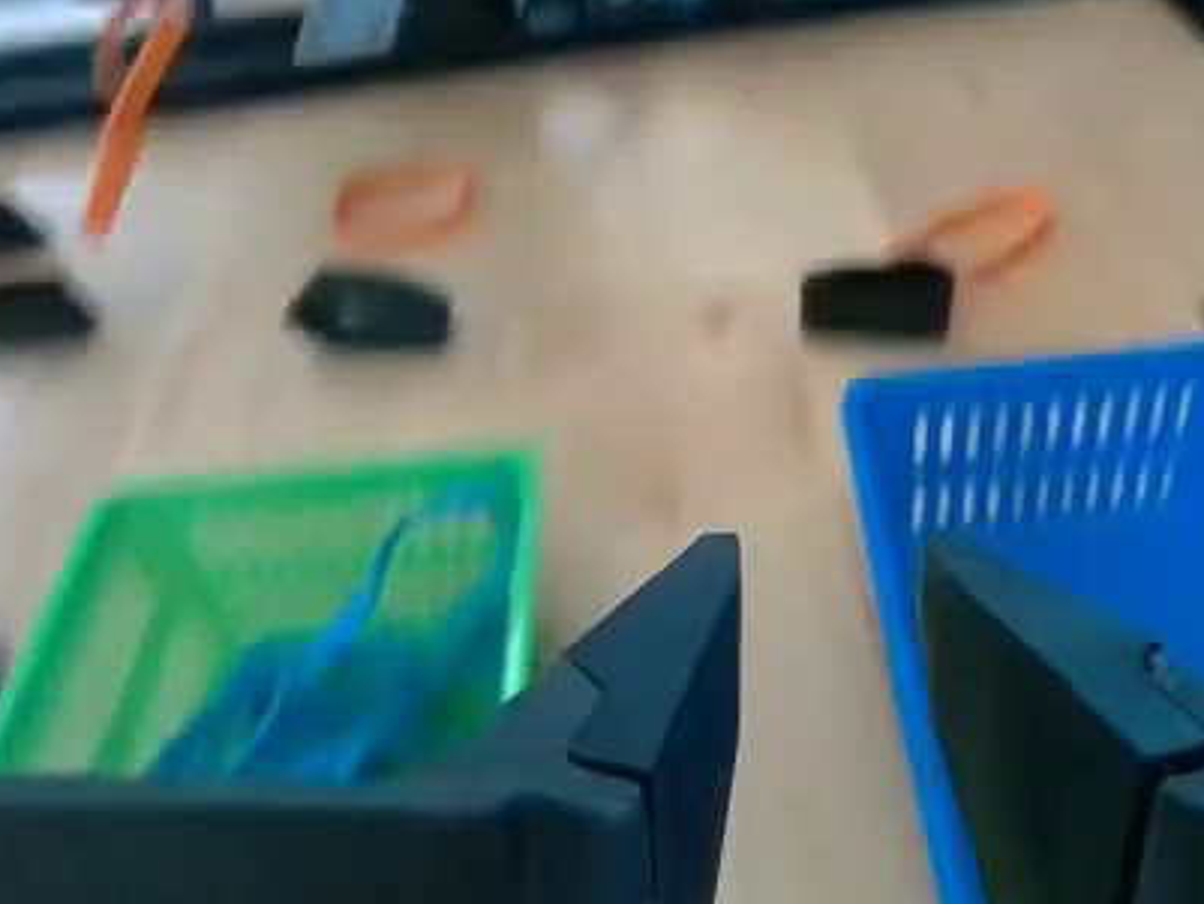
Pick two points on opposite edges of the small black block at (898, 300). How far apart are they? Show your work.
True size: about 5.0 cm
Endpoints: (803, 300), (953, 300)
Apparent size = 953 - 803 = 150 px
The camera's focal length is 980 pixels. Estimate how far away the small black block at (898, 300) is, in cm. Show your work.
Depth = focal length * true size / apparent size = 980 * 5.0 / 150 = 32.7 cm
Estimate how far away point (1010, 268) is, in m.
0.360
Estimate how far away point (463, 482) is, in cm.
24.1
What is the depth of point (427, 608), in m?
0.265
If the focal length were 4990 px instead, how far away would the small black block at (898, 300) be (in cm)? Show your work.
Depth = focal length * true size / apparent size = 4990 * 5.0 / 150 = 166.3 cm
